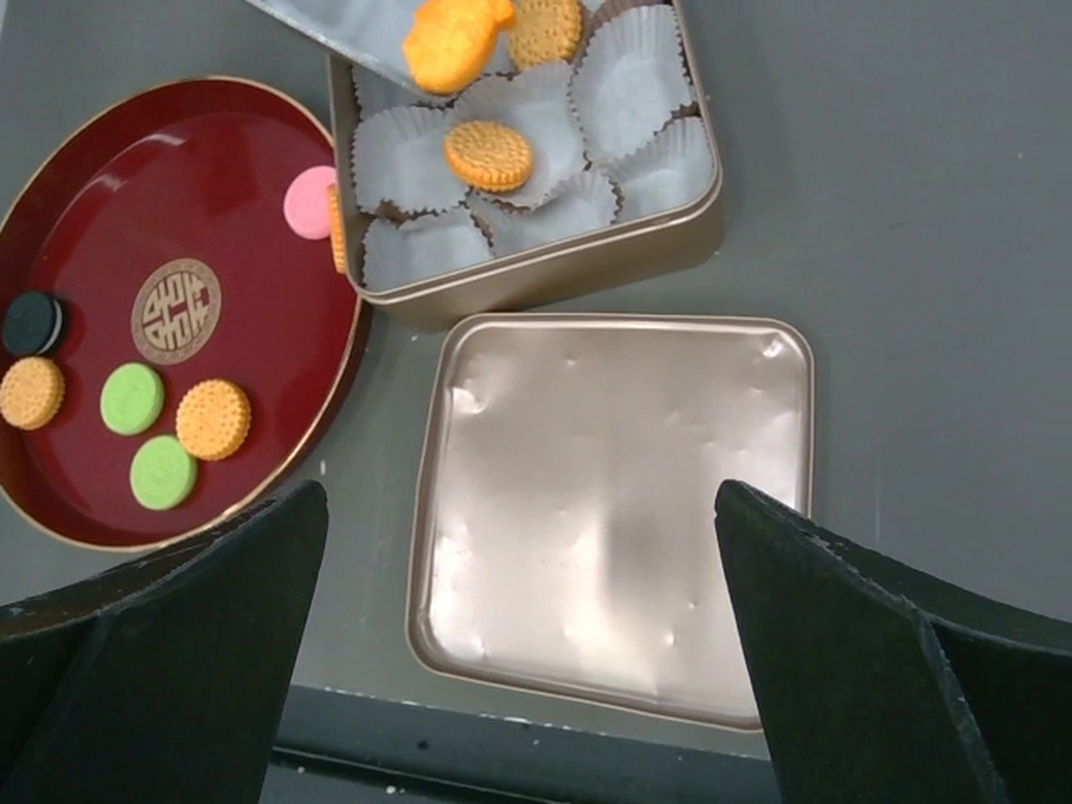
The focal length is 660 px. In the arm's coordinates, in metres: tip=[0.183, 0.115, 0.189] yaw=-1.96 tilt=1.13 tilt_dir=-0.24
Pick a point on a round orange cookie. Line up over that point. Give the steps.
Round orange cookie: pixel (213, 417)
Spot straight below the gripper: (631, 535)
Error right in the image ~ -0.239 m
Error up in the image ~ 0.067 m
Image right, in the arm's axes = (cos(yaw), sin(yaw)) = (cos(-1.96), sin(-1.96)) = (-0.379, -0.925)
Image up, in the arm's axes = (-sin(yaw), cos(yaw)) = (0.925, -0.379)
Move = error right * image right + error up * image up = -0.239 * (-0.379, -0.925) + 0.067 * (0.925, -0.379) = (0.153, 0.196) m
Goal = tip + move = (0.183, 0.115) + (0.153, 0.196) = (0.336, 0.311) m
Distance to move = sqrt(0.153**2 + 0.196**2) = 0.249 m
Lined up before moving (within 0.02 m)? 0.249 >= 0.02, so no
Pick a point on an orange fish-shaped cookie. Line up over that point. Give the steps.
Orange fish-shaped cookie: pixel (448, 46)
Spot straight below the gripper: (631, 535)
Error right in the image ~ -0.050 m
Error up in the image ~ 0.186 m
Image right, in the arm's axes = (cos(yaw), sin(yaw)) = (cos(-1.96), sin(-1.96)) = (-0.379, -0.925)
Image up, in the arm's axes = (-sin(yaw), cos(yaw)) = (0.925, -0.379)
Move = error right * image right + error up * image up = -0.050 * (-0.379, -0.925) + 0.186 * (0.925, -0.379) = (0.191, -0.024) m
Goal = tip + move = (0.183, 0.115) + (0.191, -0.024) = (0.374, 0.091) m
Distance to move = sqrt(0.191**2 + (-0.024)**2) = 0.193 m
Lined up before moving (within 0.02 m)? 0.193 >= 0.02, so no
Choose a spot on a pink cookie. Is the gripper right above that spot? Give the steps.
Pink cookie: pixel (307, 213)
Spot straight below the gripper: (631, 535)
Error right in the image ~ -0.189 m
Error up in the image ~ 0.192 m
Image right, in the arm's axes = (cos(yaw), sin(yaw)) = (cos(-1.96), sin(-1.96)) = (-0.379, -0.925)
Image up, in the arm's axes = (-sin(yaw), cos(yaw)) = (0.925, -0.379)
Move = error right * image right + error up * image up = -0.189 * (-0.379, -0.925) + 0.192 * (0.925, -0.379) = (0.249, 0.102) m
Goal = tip + move = (0.183, 0.115) + (0.249, 0.102) = (0.432, 0.217) m
Distance to move = sqrt(0.249**2 + 0.102**2) = 0.269 m
Lined up (within 0.02 m)? 0.269 >= 0.02, so no
